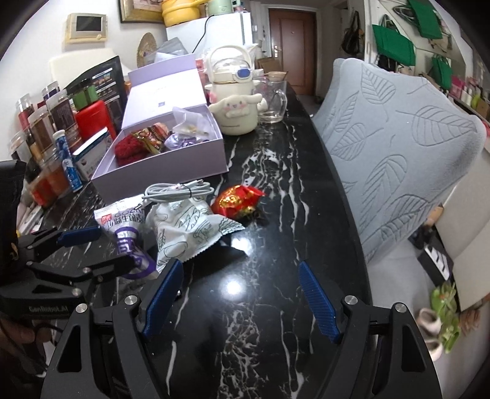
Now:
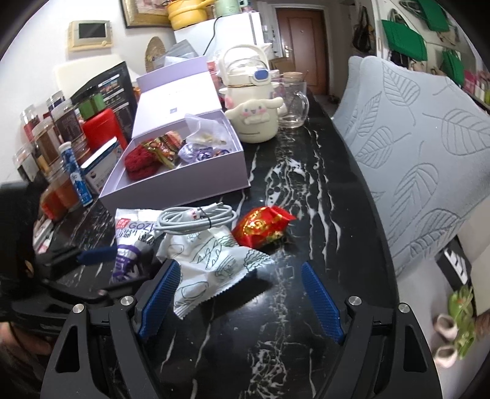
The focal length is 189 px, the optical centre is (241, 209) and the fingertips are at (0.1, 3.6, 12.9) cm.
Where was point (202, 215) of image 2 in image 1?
[184, 188]
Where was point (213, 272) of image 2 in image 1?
[192, 233]
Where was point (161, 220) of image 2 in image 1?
[149, 191]
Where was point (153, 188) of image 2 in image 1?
[140, 172]
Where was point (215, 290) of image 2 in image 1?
[193, 251]
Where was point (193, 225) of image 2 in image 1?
[176, 193]
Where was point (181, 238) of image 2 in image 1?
[165, 209]
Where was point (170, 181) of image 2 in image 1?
[156, 166]
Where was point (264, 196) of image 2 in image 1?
[240, 180]
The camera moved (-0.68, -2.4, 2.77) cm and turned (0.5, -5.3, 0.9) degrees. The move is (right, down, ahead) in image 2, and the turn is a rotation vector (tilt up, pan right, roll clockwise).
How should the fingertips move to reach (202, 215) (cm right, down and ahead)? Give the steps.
Same point in image 1: (184, 188)
Lens distortion: small
With the camera's turn undone = (184, 188) rotated by (-0.5, 5.3, -0.9) degrees = (202, 191)
Disparity in y = 191 - 215 = -24 px
Pixels from centre = 191 - 209 = -18 px
Depth = (focal length * move down - pixels from centre * move ahead) / disparity = (189 * (-2.4) - (-18) * 2.77) / (-24) = (-453.6 - (-49.86)) / (-24) = -403.74 / (-24) = 16.8 cm
Right of the camera = (x - centre x) * depth / focal length = (202 - 241) * 16.8 / 189 = -3.5 cm
Down from the camera = (y - centre y) * depth / focal length = (215 - 209) * 16.8 / 189 = 0.5 cm
From the fingertips = (right, down, depth) - fingertips = (-3.5, 0.5, 16.8) - (0.1, 3.6, 12.9) = (-3.6, -3.1, 3.9) cm
Between the fingers? no
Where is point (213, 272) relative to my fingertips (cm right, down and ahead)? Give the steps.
Same point in image 1: (192, 233)
Lens distortion: small
With the camera's turn undone = (192, 233) rotated by (-0.5, 5.3, -0.9) degrees = (211, 235)
Disparity in y = 235 - 272 = -37 px
Pixels from centre = 235 - 209 = 26 px
Depth = (focal length * move down - pixels from centre * move ahead) / disparity = (189 * (-2.4) - 26 * 2.77) / (-37) = (-453.6 - 72.02) / (-37) = -525.62 / (-37) = 14.2 cm
Right of the camera: about -2.1 cm
Down from the camera: about 4.9 cm
From the fingertips = (right, down, depth) - fingertips = (-2.1, 4.9, 14.2) - (0.1, 3.6, 12.9) = (-2.2, 1.3, 1.3) cm
Between the fingers? maybe
